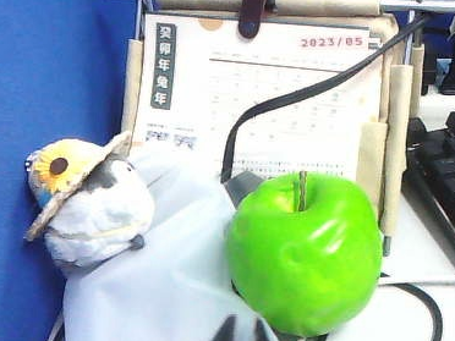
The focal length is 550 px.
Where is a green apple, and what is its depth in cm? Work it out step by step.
Pixel: (302, 242)
Endpoints: (285, 174), (324, 332)
Apparent span = √((324 − 285)² + (332 − 174)²) = 163 px
True span ≈ 8.2 cm
Depth = focal length × true span ÷ apparent span = 550 × 8.2 ÷ 163 = 27.7 cm
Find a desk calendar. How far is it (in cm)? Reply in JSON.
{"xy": [207, 72], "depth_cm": 37.4}
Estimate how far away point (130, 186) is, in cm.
29.1
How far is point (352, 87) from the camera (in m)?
0.35
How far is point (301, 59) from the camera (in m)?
0.35
